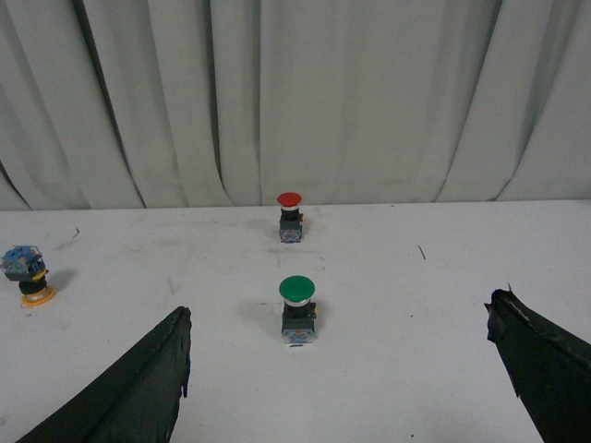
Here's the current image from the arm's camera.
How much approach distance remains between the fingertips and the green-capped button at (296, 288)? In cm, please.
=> 23.0cm.
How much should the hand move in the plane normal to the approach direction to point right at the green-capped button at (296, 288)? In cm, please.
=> Left 0.8cm, then down 18.4cm.
